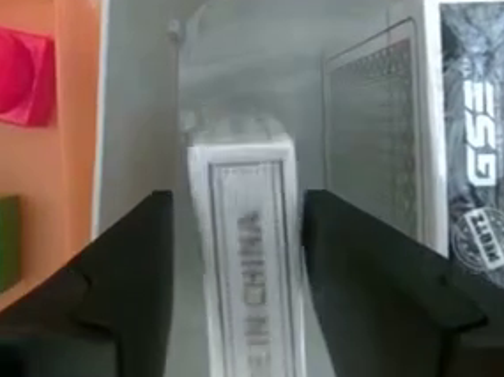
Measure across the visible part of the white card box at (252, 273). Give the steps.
Physical span ≈ 1.7 cm
Endpoints: (204, 276), (299, 271)
Span in pixels = √((299 - 204)² + (276 - 271)²) = 95 px
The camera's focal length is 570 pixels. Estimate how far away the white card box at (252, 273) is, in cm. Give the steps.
Distance from the camera = focal length × physical span / span in pixels = 570 × 1.7 / 95 = 10.2 cm
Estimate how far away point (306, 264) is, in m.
0.104
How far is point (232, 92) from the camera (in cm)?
19.6
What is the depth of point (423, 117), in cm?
10.6
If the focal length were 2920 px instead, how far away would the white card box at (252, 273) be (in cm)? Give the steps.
Distance from the camera = focal length × physical span / span in pixels = 2920 × 1.7 / 95 = 52.3 cm
